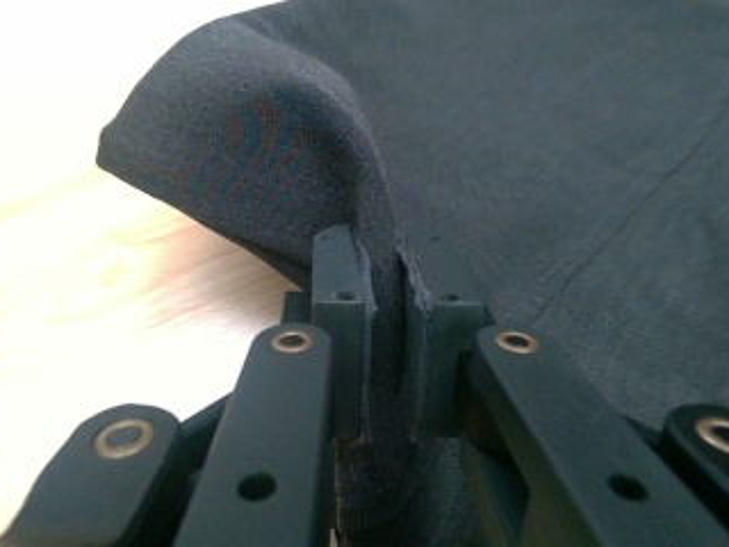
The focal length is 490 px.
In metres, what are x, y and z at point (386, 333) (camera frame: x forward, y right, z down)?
(0.097, 0.004, 0.012)

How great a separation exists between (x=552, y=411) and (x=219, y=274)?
116 mm

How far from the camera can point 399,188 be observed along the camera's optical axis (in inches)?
6.78

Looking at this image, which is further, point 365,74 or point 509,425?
point 365,74

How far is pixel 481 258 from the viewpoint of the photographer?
16.3cm

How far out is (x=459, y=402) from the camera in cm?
8.8

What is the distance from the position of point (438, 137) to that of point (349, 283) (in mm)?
112

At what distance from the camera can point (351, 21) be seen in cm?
19.2

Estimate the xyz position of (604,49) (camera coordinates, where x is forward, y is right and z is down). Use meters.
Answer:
(0.204, 0.098, -0.091)

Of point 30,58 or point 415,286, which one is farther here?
point 30,58

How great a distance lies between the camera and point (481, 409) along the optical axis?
8.0 centimetres

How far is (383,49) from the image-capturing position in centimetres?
19.1

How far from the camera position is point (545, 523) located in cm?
5.7

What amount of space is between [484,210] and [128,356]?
124mm

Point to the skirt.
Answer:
(602,137)

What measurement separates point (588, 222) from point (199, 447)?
5.92 inches

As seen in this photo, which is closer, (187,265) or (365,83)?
(187,265)

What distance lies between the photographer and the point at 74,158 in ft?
0.548
